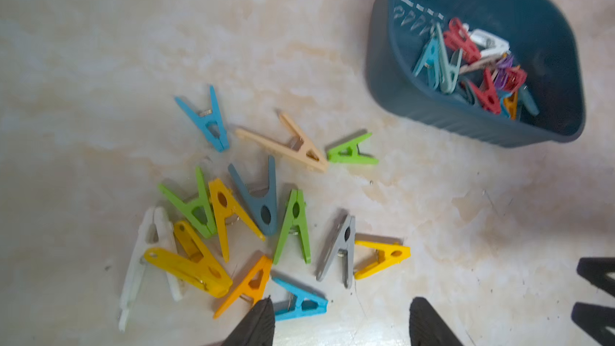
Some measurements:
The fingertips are 11.0 centimeters off the floor.
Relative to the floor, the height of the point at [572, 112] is 5.5 centimeters.
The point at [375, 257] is 0.0 centimeters above the floor.
